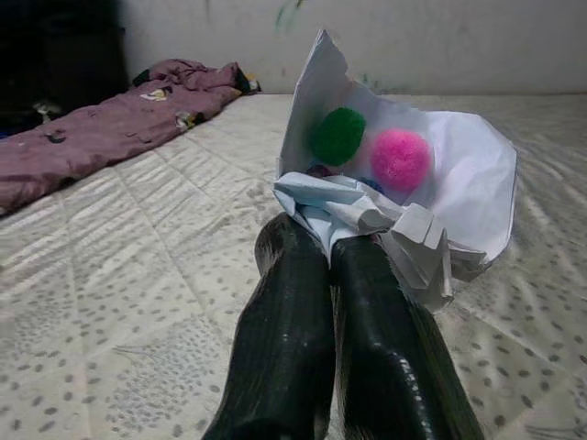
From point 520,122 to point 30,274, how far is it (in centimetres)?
101.7

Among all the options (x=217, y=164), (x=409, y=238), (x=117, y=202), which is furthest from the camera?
(x=217, y=164)

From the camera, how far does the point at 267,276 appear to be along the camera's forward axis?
0.072 m

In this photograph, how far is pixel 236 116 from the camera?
108.7 cm

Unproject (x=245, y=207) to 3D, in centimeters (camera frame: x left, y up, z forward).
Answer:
(6.9, 1.1, 53.5)

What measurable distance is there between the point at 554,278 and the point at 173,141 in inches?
30.62

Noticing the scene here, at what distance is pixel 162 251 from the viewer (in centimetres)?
43.9

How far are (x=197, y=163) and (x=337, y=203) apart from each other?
674mm

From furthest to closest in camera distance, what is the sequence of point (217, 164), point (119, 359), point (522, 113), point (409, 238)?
point (522, 113) → point (217, 164) → point (119, 359) → point (409, 238)

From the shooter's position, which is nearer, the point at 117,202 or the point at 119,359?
the point at 119,359

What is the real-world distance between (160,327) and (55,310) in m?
0.113

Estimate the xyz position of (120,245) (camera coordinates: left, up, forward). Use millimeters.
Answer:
(212, -37, 457)

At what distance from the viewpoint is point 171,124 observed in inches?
37.20

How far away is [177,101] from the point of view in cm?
115.6

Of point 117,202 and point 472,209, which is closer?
point 472,209

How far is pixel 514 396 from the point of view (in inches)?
9.87

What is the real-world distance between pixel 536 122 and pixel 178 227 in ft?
2.869

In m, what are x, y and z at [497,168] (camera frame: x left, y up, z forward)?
(-0.071, 0.016, 0.130)

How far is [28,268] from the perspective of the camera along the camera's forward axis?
423 millimetres

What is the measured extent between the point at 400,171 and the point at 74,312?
0.344 metres

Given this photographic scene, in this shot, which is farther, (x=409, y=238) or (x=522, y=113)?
(x=522, y=113)

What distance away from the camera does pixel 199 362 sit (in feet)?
0.948

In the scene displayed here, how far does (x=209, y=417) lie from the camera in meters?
0.247
